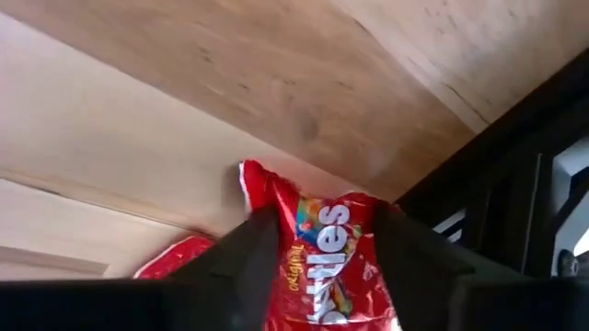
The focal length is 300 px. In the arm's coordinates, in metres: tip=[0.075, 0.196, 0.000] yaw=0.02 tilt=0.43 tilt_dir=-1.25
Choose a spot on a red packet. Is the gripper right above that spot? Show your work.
Red packet: pixel (321, 248)
Going straight down, the gripper lands at: (329, 216)
Error right in the image ≈ -0.004 m
Error up in the image ≈ -0.006 m
Image right, in the arm's axes = (cos(yaw), sin(yaw)) = (cos(0.02), sin(0.02)) = (1.000, 0.020)
Image up, in the arm's axes = (-sin(yaw), cos(yaw)) = (-0.020, 1.000)
Move = error right × image right + error up × image up = -0.004 × (1.000, 0.020) + (-0.006) × (-0.020, 1.000) = (-0.004, -0.006) m
Goal = tip + move = (0.075, 0.196) + (-0.004, -0.006) = (0.071, 0.190) m
Length of the move = √((-0.004)² + (-0.006)²) = 0.007 m
Lined up (within 0.02 m)? 0.007 < 0.02, so yes
